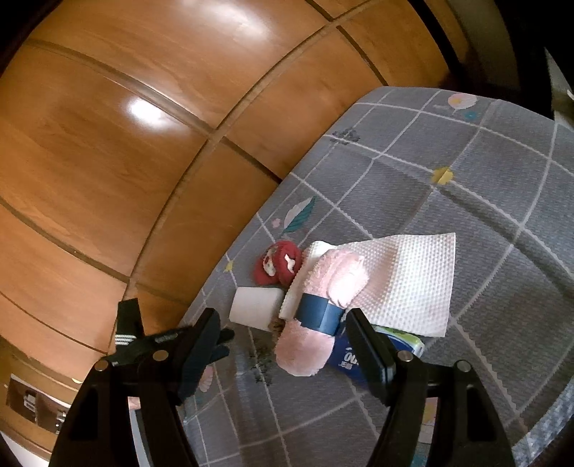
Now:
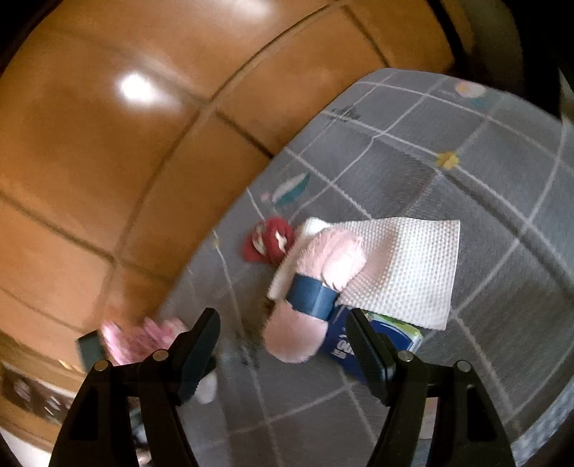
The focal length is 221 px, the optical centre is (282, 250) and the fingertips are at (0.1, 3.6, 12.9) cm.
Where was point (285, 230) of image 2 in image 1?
[294, 253]
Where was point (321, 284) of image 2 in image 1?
[327, 301]
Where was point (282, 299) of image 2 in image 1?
[291, 317]
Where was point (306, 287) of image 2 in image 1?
[314, 305]
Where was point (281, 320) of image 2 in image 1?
[291, 337]
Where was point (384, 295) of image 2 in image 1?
[385, 308]
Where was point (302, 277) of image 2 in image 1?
[310, 296]
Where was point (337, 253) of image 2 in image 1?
[341, 272]
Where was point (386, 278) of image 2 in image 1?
[386, 292]
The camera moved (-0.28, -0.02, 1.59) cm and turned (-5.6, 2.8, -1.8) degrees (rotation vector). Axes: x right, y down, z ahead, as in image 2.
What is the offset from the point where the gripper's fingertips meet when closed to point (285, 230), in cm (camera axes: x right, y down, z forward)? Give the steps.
Same point in image 1: (294, 253)
Lens distortion: small
Without the rotation = (294, 253) rotated by (5.6, -2.8, 1.8) degrees = (283, 232)
Disparity in x = 283 - 285 = -2 px, too small to triangulate
Estimated depth ≈ 25.3 cm
Right of the camera = (x - centre x) · depth / focal length = (285 - 282) · 25.3 / 221 = 0.3 cm
Down from the camera = (y - centre y) · depth / focal length = (230 - 250) · 25.3 / 221 = -2.3 cm
Offset = (right, down, depth) - fingertips = (0.3, -2.3, 25.3) - (0.1, 3.6, 12.9) = (0.2, -5.9, 12.4) cm
If I closed now, would that point be between the fingertips? no
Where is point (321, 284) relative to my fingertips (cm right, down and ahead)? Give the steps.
Same point in image 1: (327, 301)
Lens distortion: small
Without the rotation = (327, 301) rotated by (5.6, -2.8, 1.8) degrees = (314, 280)
Disparity in x = 314 - 321 = -7 px, too small to triangulate
Estimated depth ≈ 17.5 cm
Right of the camera = (x - centre x) · depth / focal length = (321 - 282) · 17.5 / 221 = 3.1 cm
Down from the camera = (y - centre y) · depth / focal length = (284 - 250) · 17.5 / 221 = 2.7 cm
Offset = (right, down, depth) - fingertips = (3.1, 2.7, 17.5) - (0.1, 3.6, 12.9) = (3.0, -0.9, 4.6) cm
If I closed now, would that point be between the fingertips? no
